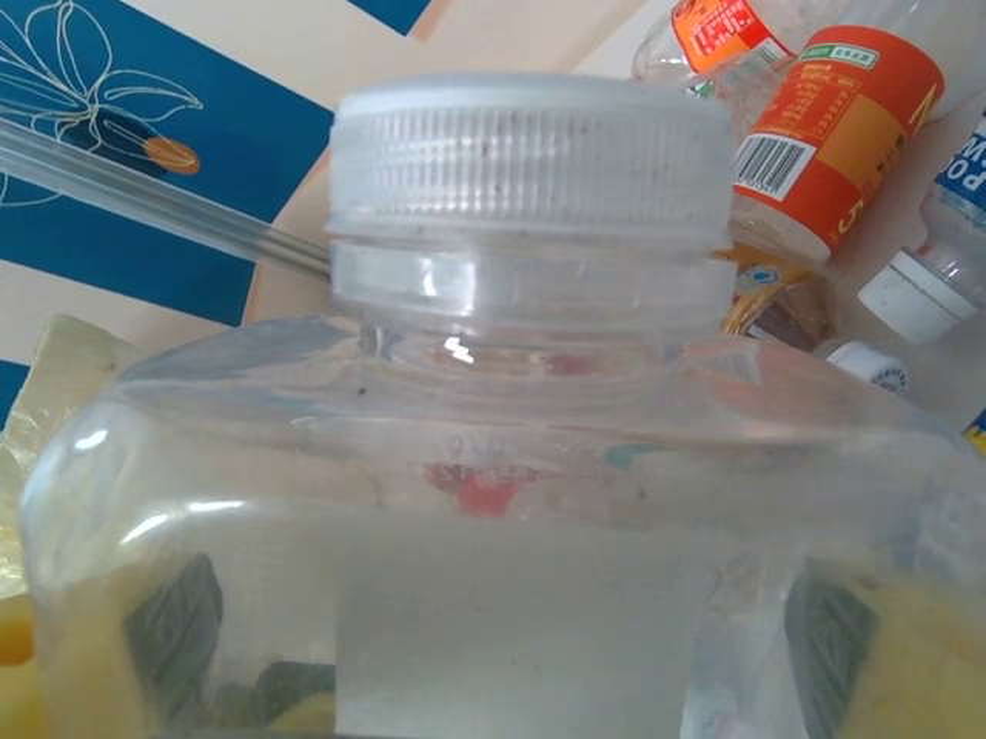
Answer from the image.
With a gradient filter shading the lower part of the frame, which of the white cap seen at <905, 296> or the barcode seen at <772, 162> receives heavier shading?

The white cap

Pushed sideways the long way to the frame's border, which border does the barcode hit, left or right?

Left

